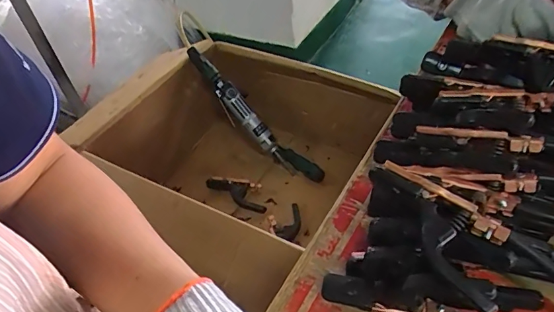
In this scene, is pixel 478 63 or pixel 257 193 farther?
pixel 257 193

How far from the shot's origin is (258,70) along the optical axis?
855mm

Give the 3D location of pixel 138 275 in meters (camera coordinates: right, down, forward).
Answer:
(-0.090, 0.078, 0.286)

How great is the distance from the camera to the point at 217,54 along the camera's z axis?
2.895ft

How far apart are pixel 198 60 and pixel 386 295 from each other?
1.935ft

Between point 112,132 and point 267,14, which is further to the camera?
point 267,14

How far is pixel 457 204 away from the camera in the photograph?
0.31 metres

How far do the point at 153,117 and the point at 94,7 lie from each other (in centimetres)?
83.4

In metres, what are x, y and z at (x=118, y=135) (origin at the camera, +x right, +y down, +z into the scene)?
(-0.259, -0.034, 0.715)

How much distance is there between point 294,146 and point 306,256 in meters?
0.53

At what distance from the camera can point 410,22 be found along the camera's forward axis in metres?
1.81

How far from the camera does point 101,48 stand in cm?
145.7

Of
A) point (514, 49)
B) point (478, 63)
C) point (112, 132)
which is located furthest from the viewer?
point (112, 132)

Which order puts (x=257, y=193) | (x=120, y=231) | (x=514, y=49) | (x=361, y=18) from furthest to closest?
(x=361, y=18) > (x=257, y=193) > (x=514, y=49) > (x=120, y=231)

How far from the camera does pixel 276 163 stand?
85.3 cm

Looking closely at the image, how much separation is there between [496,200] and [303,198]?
18.34 inches

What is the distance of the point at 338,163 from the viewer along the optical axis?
860mm

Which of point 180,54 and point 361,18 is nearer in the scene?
point 180,54

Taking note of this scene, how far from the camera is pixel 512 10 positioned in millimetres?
511

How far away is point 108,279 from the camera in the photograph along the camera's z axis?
0.939ft

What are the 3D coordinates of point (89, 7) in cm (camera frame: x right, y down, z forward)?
(-60.0, -47.5, 140.4)

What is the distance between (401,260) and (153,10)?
1541mm

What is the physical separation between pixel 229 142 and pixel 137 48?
812mm
